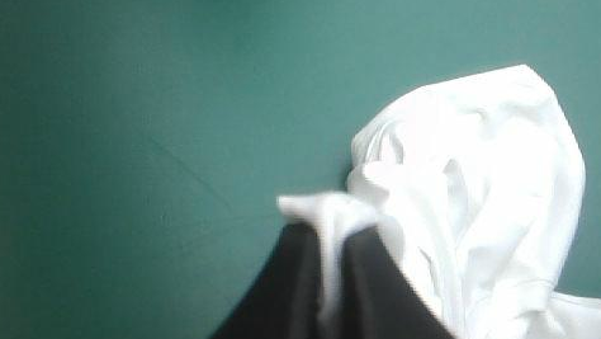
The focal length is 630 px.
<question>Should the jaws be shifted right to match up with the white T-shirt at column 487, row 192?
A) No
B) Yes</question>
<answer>B</answer>
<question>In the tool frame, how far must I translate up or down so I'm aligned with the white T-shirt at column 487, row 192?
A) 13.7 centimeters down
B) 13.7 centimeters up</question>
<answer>A</answer>
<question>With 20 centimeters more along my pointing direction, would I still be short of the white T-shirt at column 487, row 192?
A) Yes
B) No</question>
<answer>A</answer>
